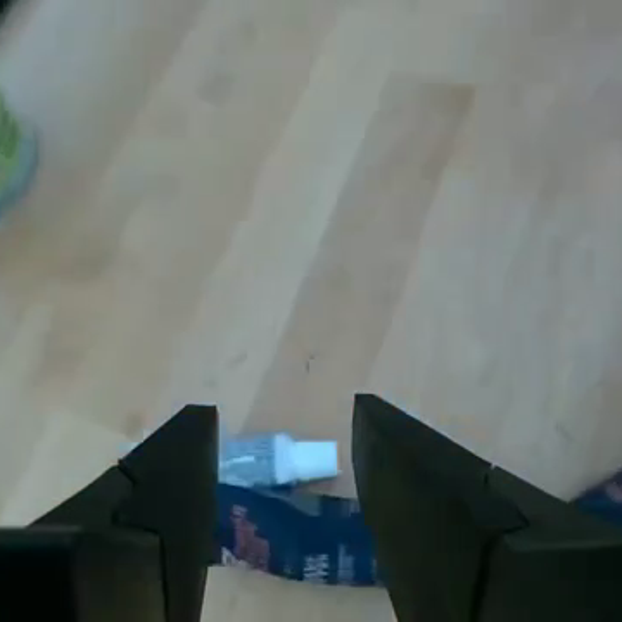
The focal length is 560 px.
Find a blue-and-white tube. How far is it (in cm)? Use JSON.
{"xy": [277, 462], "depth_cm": 24.2}
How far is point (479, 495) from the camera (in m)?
0.066
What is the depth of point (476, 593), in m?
0.062
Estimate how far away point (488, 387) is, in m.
0.254
